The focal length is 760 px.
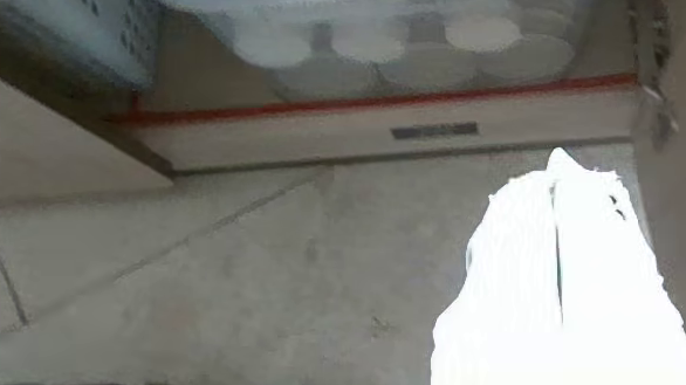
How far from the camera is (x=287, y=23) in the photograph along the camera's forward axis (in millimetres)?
557

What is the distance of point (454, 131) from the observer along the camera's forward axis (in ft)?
2.129

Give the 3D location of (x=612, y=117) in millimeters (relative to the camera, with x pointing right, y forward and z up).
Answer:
(234, 629, 66)

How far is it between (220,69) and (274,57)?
117 millimetres

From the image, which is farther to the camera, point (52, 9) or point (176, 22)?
point (176, 22)

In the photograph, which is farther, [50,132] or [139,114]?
[139,114]

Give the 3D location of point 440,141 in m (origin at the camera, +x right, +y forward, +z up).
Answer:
(0.087, 0.664, 0.045)

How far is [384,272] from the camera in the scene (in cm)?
72.6

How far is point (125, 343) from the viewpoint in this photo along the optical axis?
762mm

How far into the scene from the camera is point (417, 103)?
24.85 inches

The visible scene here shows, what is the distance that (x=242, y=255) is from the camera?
75.9cm

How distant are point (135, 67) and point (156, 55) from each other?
3.7 cm

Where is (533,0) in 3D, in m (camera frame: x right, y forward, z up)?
(0.131, 0.511, 0.133)

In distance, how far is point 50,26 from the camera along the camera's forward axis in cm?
58.4

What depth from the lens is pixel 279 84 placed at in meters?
0.675

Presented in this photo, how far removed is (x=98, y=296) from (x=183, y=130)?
0.211m

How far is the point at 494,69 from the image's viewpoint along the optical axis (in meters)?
0.618

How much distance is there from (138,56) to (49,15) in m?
0.120

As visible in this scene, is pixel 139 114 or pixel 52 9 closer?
pixel 52 9

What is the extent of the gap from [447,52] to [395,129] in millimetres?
84

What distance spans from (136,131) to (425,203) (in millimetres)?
262
